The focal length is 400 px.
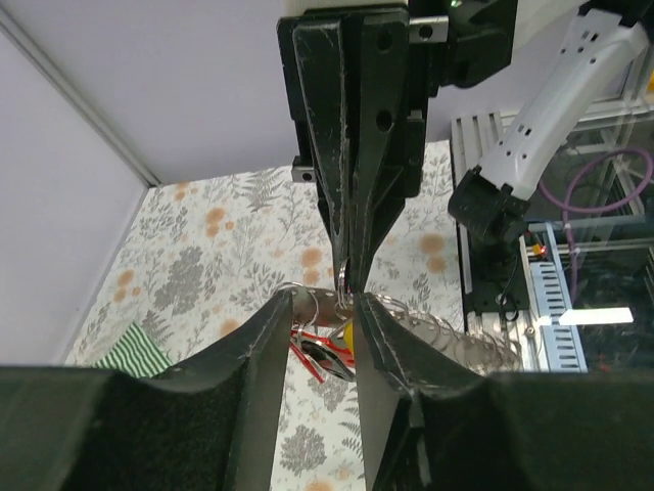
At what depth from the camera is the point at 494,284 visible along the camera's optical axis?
1.807 feet

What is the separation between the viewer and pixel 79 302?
80.4cm

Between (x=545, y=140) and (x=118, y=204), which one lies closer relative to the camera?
(x=545, y=140)

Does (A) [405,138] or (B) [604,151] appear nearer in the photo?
(A) [405,138]

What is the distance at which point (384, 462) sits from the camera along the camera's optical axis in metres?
0.074

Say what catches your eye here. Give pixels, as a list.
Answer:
- keyring [310,353]

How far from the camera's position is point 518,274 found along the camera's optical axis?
551 millimetres

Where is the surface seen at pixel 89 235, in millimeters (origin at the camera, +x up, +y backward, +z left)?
(32, -840, 512)

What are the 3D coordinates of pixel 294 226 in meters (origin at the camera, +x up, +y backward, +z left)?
(0.045, -0.745, 0.065)

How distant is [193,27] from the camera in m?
0.688

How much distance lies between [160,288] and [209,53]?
44.9 cm

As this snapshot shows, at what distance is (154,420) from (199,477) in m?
0.020

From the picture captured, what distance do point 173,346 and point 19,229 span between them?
35.5 cm

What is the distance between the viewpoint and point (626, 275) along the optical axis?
1.674 ft

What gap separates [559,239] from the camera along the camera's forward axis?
0.571 m

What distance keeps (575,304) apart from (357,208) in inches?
18.03

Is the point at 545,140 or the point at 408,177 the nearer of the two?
the point at 408,177

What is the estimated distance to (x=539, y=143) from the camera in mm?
436
